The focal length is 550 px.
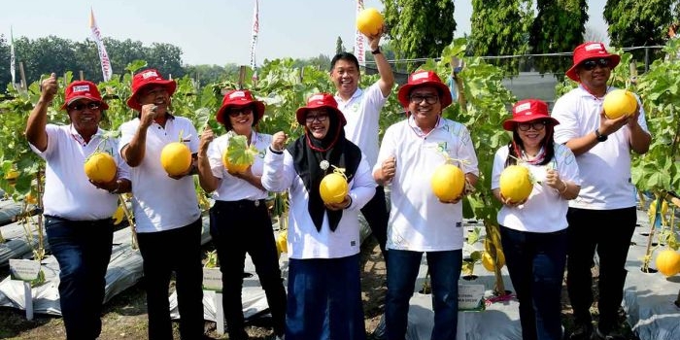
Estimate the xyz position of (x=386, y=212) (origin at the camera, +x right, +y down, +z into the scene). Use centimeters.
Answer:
(36, 33, 434)

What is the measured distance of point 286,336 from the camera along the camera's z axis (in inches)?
142

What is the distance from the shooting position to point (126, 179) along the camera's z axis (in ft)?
12.9

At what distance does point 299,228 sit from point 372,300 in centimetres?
247

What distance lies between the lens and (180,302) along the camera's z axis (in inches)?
160

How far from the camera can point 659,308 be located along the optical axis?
4387 mm

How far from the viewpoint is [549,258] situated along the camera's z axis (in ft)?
11.3

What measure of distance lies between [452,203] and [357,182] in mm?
604

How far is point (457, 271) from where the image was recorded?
350 centimetres

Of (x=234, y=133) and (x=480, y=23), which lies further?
(x=480, y=23)

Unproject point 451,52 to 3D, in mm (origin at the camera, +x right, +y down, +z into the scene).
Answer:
(854, -899, 4246)

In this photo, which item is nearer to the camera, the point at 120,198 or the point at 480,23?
the point at 120,198

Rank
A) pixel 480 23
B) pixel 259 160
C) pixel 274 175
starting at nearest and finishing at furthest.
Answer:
pixel 274 175 → pixel 259 160 → pixel 480 23

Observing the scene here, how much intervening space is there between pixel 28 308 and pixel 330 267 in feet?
11.7

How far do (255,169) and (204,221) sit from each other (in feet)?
15.4

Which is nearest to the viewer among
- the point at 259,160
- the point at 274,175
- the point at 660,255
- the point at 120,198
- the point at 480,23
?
the point at 274,175

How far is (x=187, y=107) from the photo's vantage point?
235 inches

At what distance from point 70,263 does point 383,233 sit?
2.25 m

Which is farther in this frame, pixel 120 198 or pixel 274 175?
pixel 120 198

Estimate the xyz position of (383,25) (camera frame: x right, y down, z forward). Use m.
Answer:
(0.31, -1.04, 3.99)

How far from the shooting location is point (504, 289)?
495 cm

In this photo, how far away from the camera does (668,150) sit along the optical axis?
4641 mm

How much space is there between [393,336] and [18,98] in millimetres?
4600
